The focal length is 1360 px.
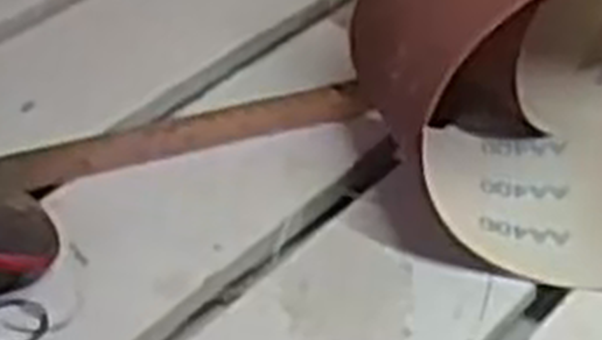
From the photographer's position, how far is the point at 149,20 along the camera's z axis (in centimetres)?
70.7

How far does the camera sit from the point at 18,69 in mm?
659

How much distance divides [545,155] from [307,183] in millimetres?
112

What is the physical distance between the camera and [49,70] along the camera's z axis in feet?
2.173

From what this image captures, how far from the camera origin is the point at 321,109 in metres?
0.650

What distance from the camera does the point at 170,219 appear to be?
0.579 meters

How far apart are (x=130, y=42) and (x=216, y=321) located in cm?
20.5

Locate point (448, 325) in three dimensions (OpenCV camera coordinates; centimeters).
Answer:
(5.9, 6.2, 54.0)

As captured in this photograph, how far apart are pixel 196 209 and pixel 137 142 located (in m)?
0.060

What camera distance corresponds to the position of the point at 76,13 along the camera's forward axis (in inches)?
27.51

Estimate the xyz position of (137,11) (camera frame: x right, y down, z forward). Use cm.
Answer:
(-8.5, -8.2, 71.0)

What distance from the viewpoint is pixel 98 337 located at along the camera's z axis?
0.523 meters

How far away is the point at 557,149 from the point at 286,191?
12.9 cm

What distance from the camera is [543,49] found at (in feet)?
2.207

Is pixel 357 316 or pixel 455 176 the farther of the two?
pixel 455 176

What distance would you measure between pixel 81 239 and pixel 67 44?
0.496ft

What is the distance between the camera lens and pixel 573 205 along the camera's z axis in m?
0.600

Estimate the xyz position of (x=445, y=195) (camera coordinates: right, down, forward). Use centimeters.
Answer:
(6.4, 1.1, 59.7)

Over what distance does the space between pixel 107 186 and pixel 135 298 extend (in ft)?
0.234
